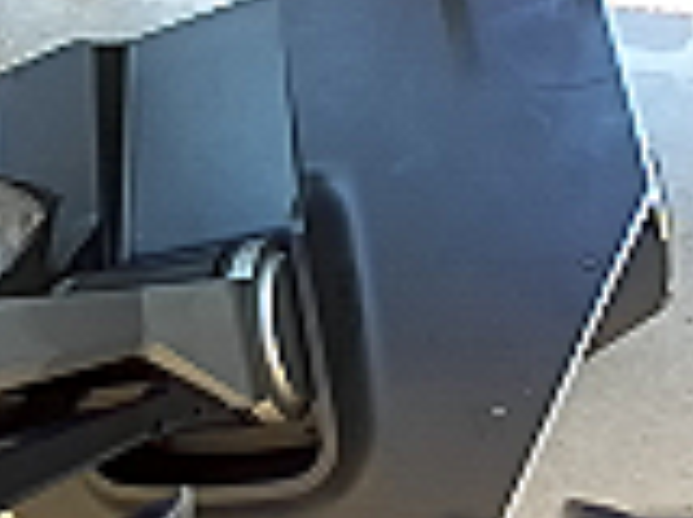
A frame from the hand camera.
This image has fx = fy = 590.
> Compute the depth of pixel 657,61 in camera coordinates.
That's 24.8 inches.
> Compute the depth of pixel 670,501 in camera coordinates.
That's 24.6 inches.
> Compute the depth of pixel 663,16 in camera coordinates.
That's 24.8 inches.
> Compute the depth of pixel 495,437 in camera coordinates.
That's 14.8 inches.
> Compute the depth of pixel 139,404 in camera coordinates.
That's 11.1 inches.
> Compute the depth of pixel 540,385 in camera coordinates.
That's 14.7 inches.
